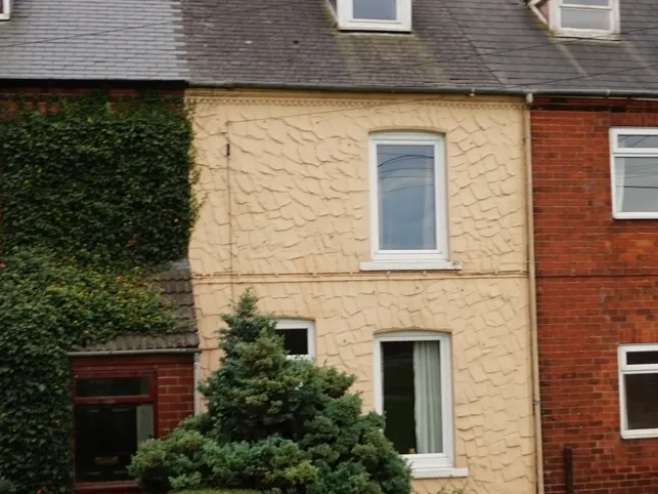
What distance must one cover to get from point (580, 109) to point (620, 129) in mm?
677

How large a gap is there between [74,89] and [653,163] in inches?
320

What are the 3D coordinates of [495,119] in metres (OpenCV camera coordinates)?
(2.35, -1.78, 13.86)

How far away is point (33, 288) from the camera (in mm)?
11863

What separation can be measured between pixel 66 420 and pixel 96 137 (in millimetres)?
3626

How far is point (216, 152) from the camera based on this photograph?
13138 millimetres

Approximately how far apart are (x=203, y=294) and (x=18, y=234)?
2398 mm

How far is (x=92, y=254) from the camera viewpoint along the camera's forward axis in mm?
12486

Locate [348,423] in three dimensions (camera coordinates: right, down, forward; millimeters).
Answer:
(211, 1885, 10412)

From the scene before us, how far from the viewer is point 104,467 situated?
11.7 metres

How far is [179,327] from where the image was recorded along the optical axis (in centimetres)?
1187

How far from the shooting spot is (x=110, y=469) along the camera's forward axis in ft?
38.6

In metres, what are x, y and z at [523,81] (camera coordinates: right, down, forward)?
(2.78, -2.35, 14.11)

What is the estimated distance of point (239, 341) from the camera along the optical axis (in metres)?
10.9

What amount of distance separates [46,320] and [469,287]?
5.58 metres

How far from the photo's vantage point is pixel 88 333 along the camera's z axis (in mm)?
11704

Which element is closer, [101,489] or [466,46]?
[101,489]

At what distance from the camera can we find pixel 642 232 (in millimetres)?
13962

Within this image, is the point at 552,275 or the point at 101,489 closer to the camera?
the point at 101,489

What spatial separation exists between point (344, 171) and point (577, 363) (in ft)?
13.7
